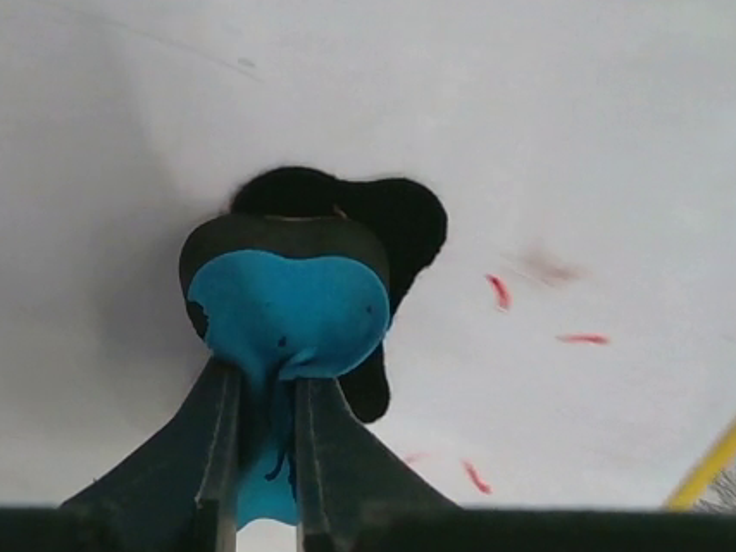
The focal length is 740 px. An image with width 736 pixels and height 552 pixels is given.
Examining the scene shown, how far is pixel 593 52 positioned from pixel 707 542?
0.330 feet

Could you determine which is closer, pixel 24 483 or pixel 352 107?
pixel 352 107

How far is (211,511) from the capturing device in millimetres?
73

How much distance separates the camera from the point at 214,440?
9.5 centimetres

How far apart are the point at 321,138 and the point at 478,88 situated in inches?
1.08

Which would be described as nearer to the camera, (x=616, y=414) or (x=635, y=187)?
(x=635, y=187)

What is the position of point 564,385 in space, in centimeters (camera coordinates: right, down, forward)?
(4.5, 2.5, 17.9)

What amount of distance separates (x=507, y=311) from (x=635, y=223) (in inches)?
1.21

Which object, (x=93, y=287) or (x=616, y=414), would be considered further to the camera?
(x=616, y=414)

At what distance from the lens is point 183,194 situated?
13.6 centimetres

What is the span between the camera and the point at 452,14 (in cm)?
11.6

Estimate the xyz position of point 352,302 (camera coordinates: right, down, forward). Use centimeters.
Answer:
(-0.3, 0.4, 12.2)

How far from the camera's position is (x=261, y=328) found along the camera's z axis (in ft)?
0.402

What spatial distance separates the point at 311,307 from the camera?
0.122 m

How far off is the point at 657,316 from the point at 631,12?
0.231ft

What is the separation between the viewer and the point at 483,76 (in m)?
0.123

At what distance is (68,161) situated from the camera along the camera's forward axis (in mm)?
130

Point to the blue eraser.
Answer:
(290, 302)
